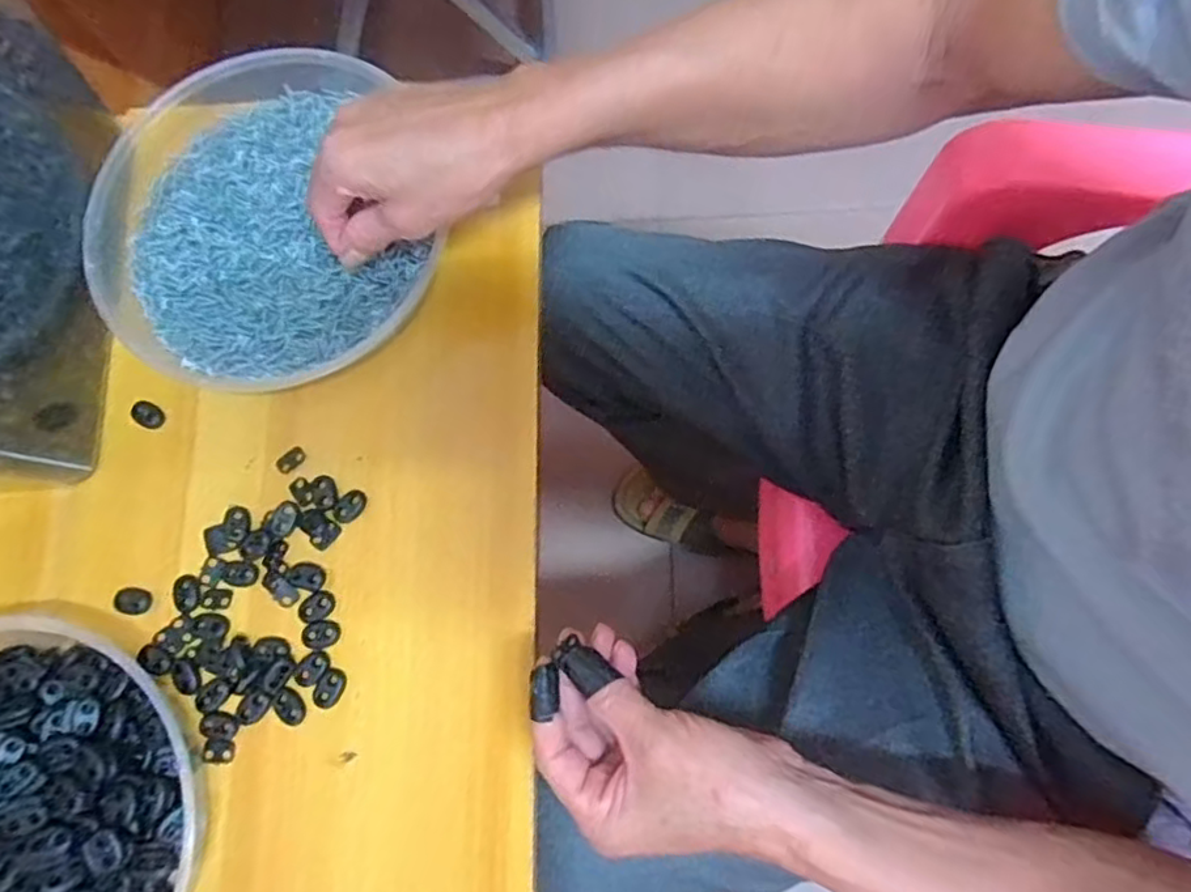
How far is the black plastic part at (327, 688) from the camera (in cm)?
41.8
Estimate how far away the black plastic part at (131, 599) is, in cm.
44.0
